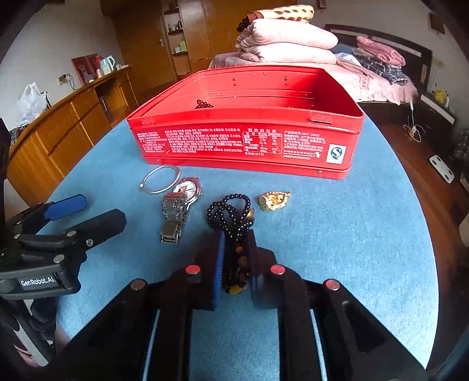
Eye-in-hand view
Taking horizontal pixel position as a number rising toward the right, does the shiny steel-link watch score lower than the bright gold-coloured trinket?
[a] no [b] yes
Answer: b
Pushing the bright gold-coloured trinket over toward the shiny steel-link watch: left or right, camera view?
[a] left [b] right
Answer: a
